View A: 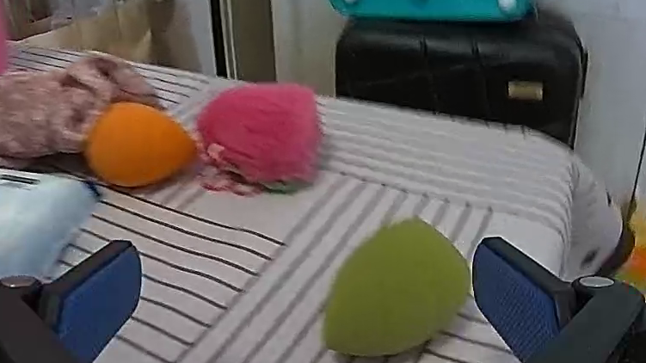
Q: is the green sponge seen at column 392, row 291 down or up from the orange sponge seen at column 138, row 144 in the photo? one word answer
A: down
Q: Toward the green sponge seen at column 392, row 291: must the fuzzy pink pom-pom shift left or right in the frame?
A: right
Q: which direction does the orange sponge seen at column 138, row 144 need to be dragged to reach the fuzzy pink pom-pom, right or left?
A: right
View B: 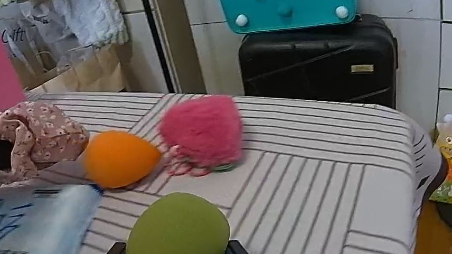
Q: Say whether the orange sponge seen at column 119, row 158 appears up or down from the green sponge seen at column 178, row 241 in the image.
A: up
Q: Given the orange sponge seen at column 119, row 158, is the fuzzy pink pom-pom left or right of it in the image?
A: right
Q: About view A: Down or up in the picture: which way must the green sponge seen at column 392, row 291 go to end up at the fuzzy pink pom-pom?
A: up
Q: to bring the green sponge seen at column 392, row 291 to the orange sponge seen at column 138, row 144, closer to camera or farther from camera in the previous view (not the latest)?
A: farther
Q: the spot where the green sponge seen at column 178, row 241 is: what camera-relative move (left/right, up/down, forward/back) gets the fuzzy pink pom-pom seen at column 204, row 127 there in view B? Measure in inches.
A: left by 0.7 in, down by 2.0 in and back by 4.9 in
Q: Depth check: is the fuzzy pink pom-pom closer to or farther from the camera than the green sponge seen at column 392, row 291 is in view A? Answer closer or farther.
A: farther
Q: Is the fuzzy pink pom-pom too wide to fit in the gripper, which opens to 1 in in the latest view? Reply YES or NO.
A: YES
